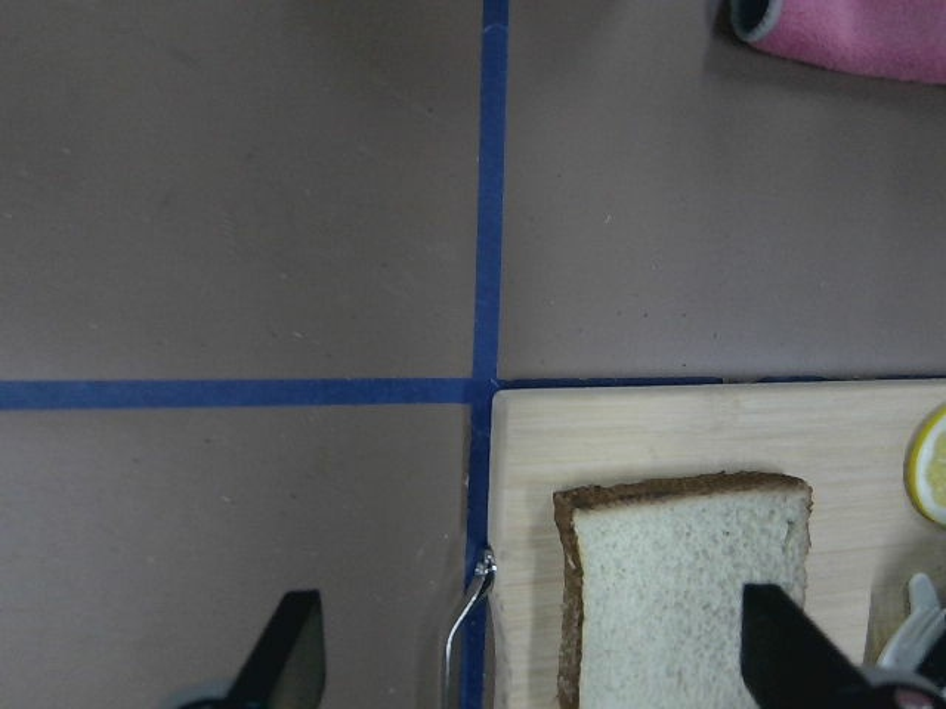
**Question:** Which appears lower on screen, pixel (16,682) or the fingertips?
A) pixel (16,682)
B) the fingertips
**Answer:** A)

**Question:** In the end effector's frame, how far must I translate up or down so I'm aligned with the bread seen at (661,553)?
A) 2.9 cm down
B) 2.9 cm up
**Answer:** A)

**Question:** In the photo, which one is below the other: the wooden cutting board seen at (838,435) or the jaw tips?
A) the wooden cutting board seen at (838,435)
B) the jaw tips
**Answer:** B)

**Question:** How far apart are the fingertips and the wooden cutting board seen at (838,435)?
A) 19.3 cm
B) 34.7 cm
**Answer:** A)

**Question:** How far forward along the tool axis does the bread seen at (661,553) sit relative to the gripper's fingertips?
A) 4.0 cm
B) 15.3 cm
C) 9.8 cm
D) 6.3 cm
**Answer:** C)

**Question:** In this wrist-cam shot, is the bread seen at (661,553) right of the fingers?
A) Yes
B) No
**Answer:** A)

